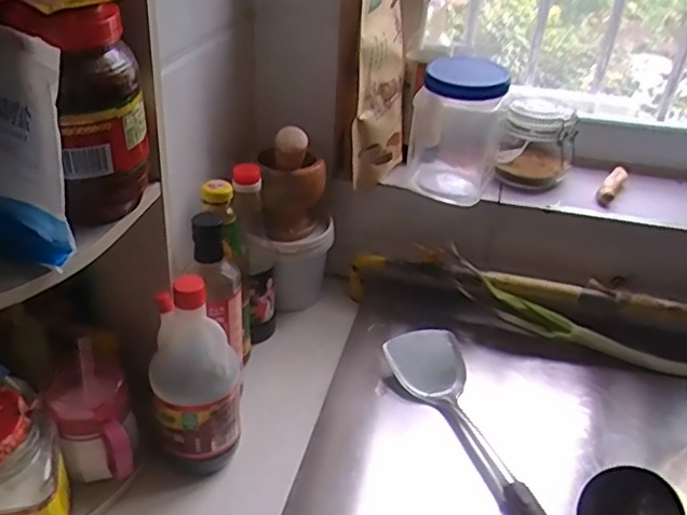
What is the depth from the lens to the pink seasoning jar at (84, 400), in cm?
62.9
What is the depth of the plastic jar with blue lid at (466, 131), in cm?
83.5
